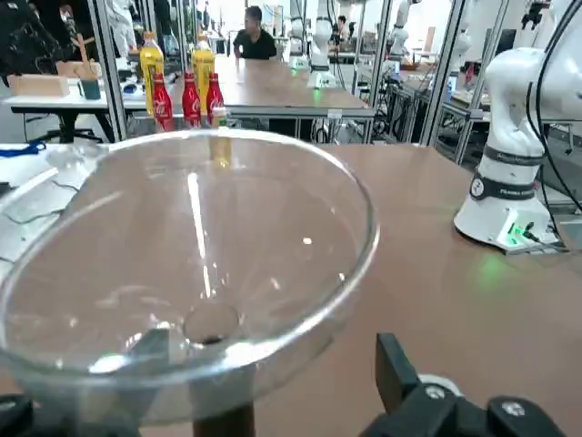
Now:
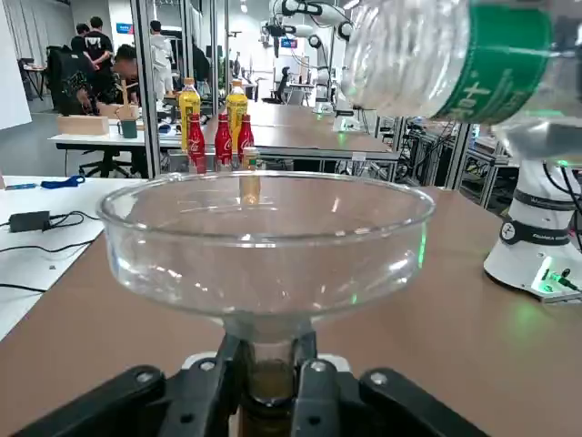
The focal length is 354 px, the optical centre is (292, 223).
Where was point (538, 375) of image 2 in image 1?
[499, 323]
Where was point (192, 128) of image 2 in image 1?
[156, 88]
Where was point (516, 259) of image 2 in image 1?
[485, 214]
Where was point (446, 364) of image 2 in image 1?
[415, 318]
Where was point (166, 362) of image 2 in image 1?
hidden
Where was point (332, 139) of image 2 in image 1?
[307, 96]
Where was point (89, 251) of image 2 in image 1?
[58, 222]
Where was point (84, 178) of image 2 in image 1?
[45, 145]
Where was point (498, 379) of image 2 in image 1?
[463, 329]
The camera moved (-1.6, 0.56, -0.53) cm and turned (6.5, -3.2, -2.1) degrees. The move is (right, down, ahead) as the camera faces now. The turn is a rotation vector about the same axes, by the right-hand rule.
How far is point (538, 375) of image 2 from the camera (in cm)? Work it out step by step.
Match in image 1: (499, 323)
Lens distortion: small
Corrected for the turn = (499, 323) rotated by (-6.5, 3.2, 2.1) degrees = (531, 381)
Parallax in x = 531 − 538 = -7 px, too small to triangulate
Depth by eye ≈ 54.7 cm
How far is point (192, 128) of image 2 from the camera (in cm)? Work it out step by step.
Match in image 1: (156, 88)
Lens distortion: small
Corrected for the turn = (156, 88) rotated by (-6.5, 3.2, 2.1) degrees = (187, 130)
Parallax in x = 187 − 192 = -5 px, too small to triangulate
Depth by eye ≈ 107.0 cm
